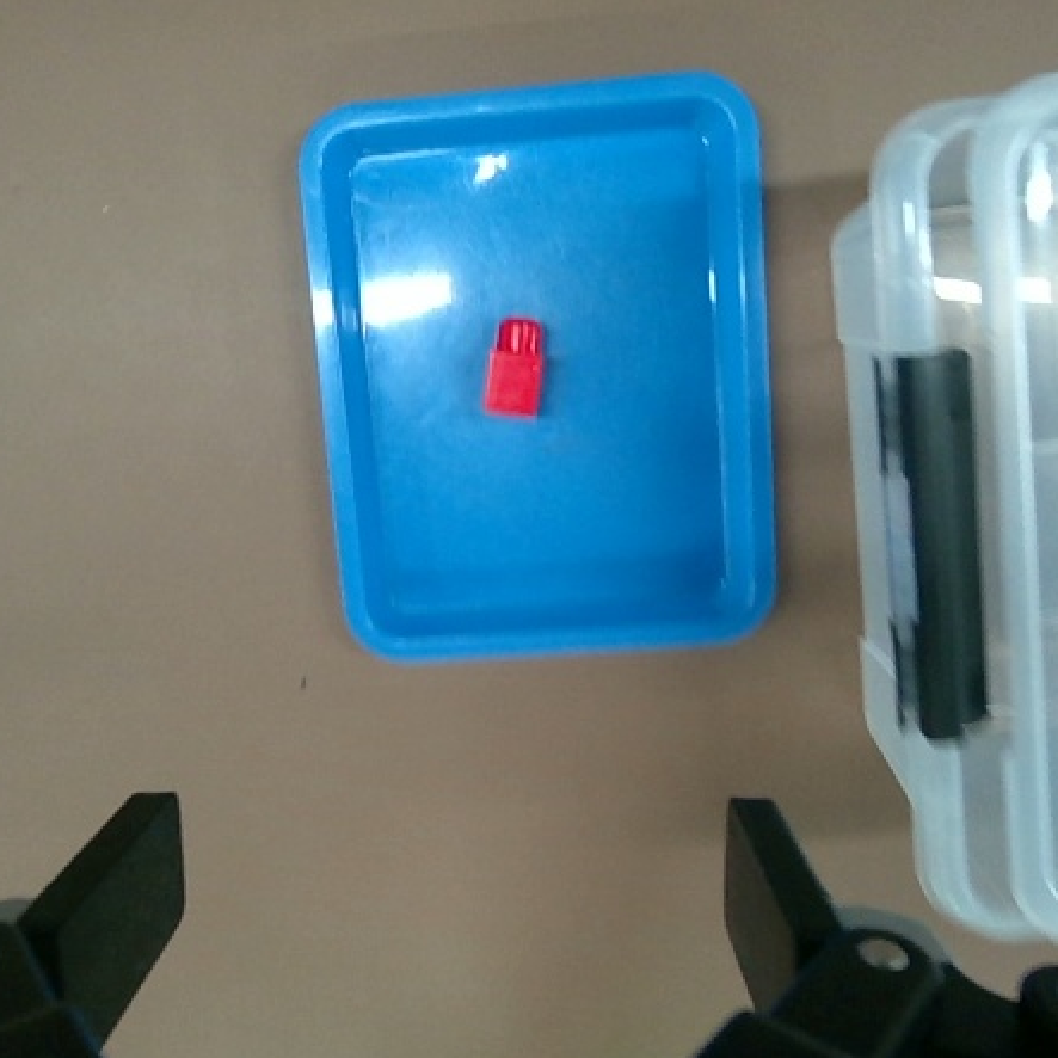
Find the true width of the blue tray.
approximately 26.2 cm

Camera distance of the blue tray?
approximately 55.4 cm

